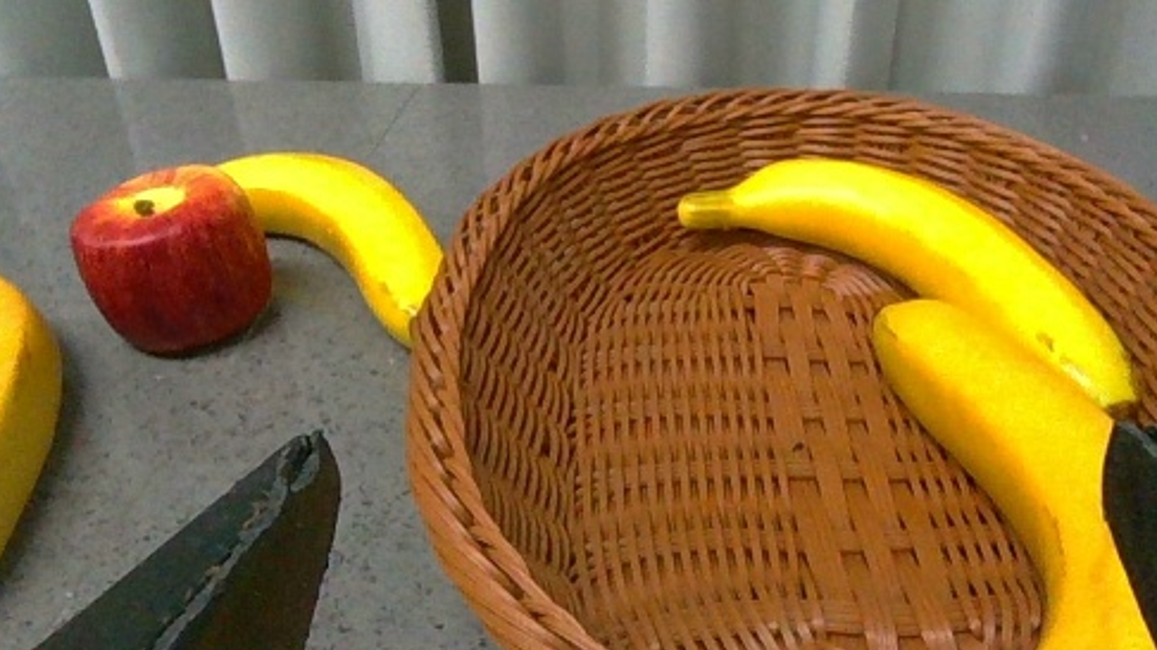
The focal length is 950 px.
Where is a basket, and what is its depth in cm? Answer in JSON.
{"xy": [679, 496], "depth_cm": 29.5}
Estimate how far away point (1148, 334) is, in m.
0.321
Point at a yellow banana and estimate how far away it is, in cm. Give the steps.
Position in the image: (908, 227)
Endpoints: (748, 177), (1116, 338)
Span in pixels = sqrt((1116 - 748)**2 + (338 - 177)**2) = 402 px
Real span ~ 16.1 cm
Distance from the camera = focal length * real span / span in pixels = 950 * 16.1 / 402 = 38.0 cm
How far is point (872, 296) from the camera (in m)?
0.391
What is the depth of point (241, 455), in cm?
32.7
